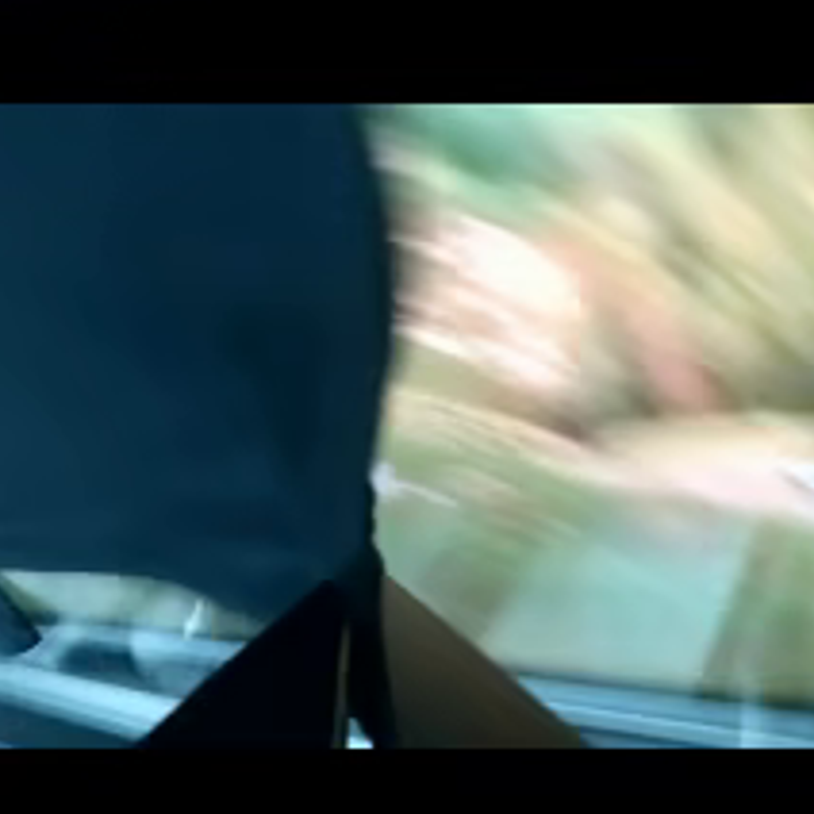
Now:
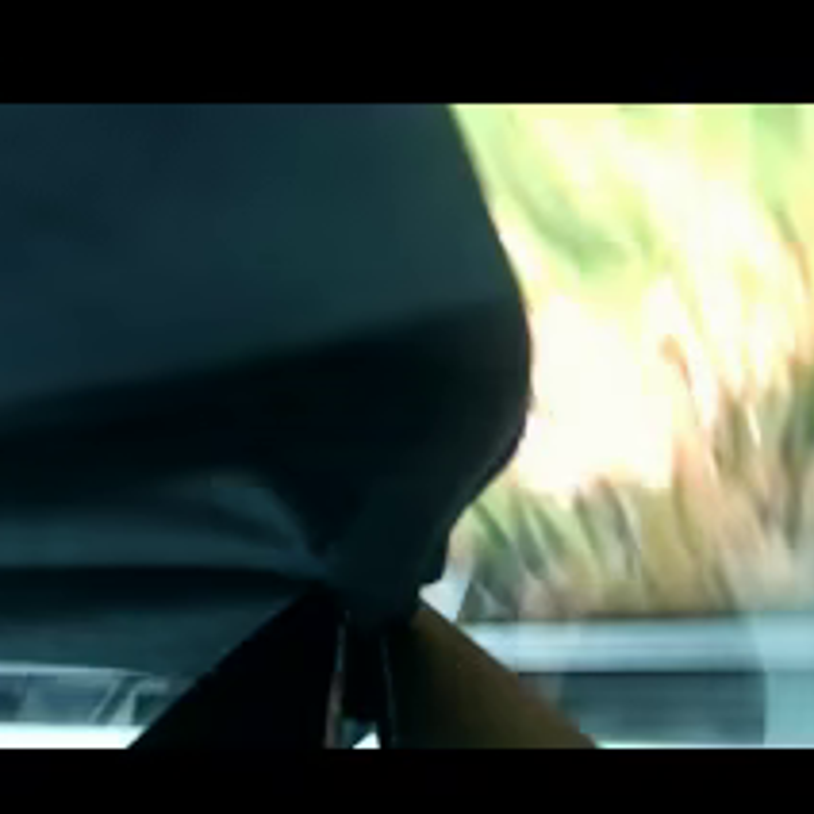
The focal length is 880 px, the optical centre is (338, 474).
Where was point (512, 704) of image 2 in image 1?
on the gripper
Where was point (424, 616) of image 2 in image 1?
on the gripper
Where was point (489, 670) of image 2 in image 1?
on the gripper
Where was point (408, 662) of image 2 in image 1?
on the gripper
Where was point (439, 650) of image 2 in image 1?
on the gripper
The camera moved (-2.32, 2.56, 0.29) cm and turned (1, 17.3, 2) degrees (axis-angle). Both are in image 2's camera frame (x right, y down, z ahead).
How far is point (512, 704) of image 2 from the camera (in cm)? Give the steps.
In image 1: it moves with the camera, so can't triangulate
Depth by eye ≈ 10.9 cm
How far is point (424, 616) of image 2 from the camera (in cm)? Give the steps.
In image 1: it moves with the camera, so can't triangulate
Depth by eye ≈ 13.9 cm
